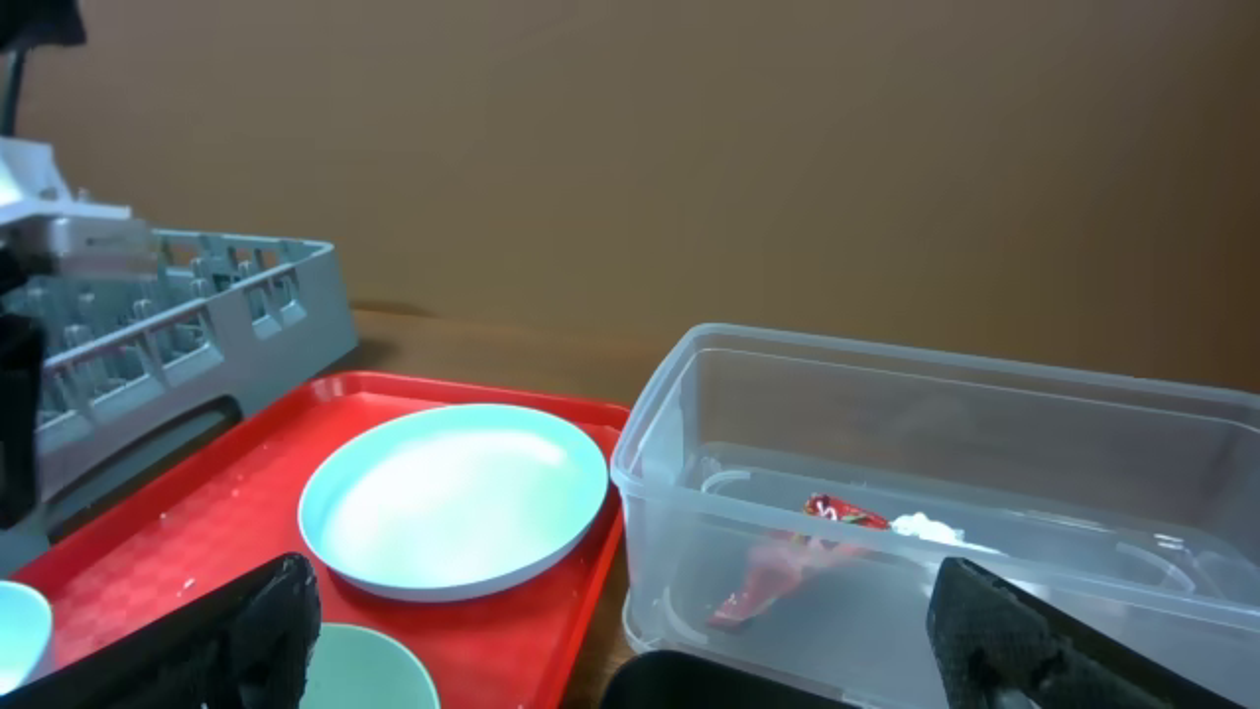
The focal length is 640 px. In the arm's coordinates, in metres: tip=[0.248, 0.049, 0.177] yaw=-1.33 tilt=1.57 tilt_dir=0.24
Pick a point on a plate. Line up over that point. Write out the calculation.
Plate: at (453, 501)
Spot straight below the gripper: below the image
Error right in the image ≈ -0.107 m
Error up in the image ≈ 0.253 m
Image right, in the arm's axes = (cos(yaw), sin(yaw)) = (cos(-1.33), sin(-1.33)) = (0.238, -0.971)
Image up, in the arm's axes = (-sin(yaw), cos(yaw)) = (0.971, 0.238)
Move = error right × image right + error up × image up = -0.107 × (0.238, -0.971) + 0.253 × (0.971, 0.238) = (0.220, 0.164) m
New position = tip + move = (0.248, 0.049) + (0.220, 0.164) = (0.468, 0.213) m
Length of the move = √(0.220² + 0.164²) = 0.274 m
Already lined up (within 0.02 m)? 0.274 ≥ 0.02, so no
